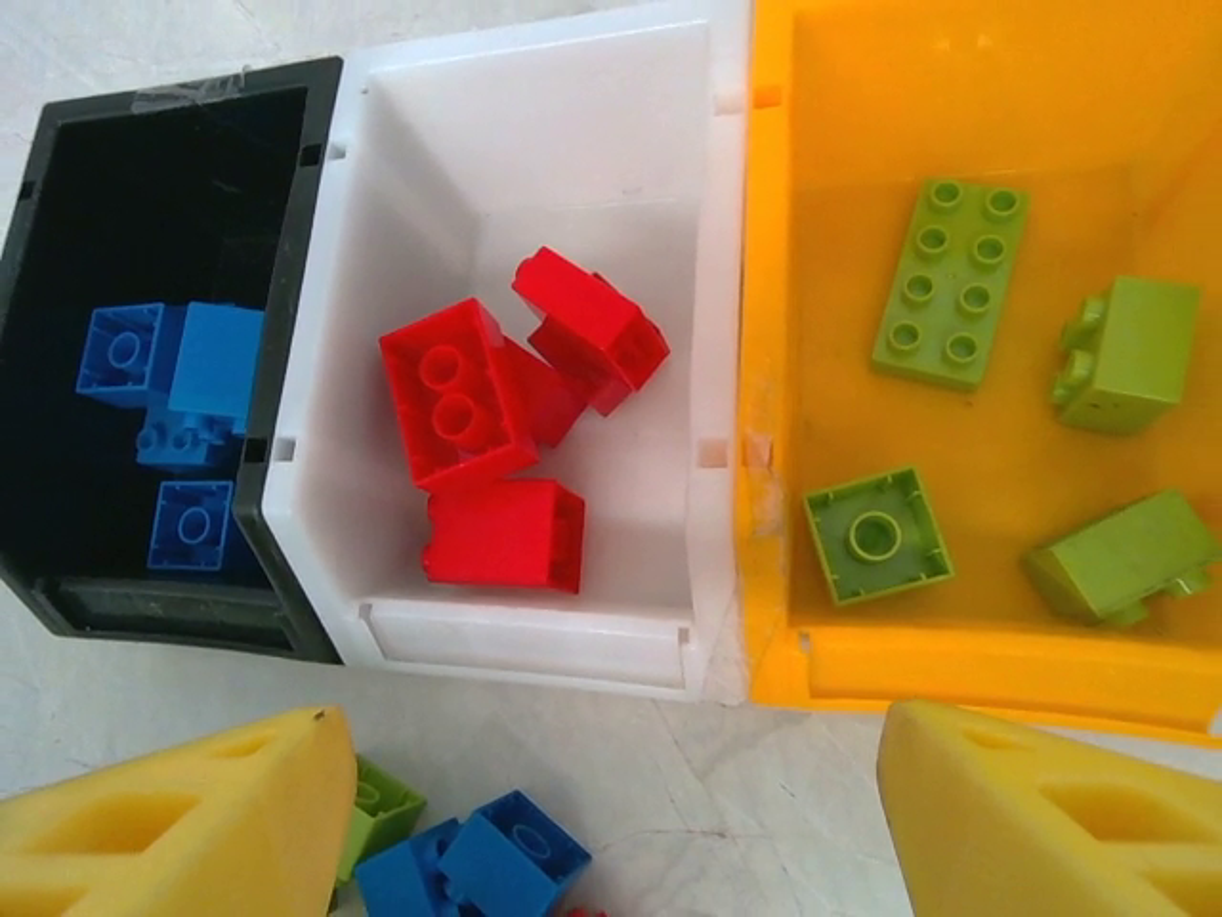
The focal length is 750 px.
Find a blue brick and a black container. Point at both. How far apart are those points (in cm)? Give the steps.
Blue brick: pixel (128, 354), depth: about 26.6 cm
Black container: pixel (172, 191), depth: about 28.5 cm
Offset in the image plane: about 6.5 cm
Depth offset = 28.5 - 26.6 = 1.9 cm
Total distance = sqrt(offset in the image plane^2 + depth offset^2) = sqrt(6.5^2 + 1.9^2) = 6.8 cm
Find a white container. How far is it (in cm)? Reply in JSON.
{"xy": [587, 134], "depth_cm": 23.7}
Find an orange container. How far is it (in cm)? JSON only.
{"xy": [1079, 104], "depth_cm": 20.5}
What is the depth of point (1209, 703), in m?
0.162
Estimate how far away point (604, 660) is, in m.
0.200
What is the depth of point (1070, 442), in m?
0.214
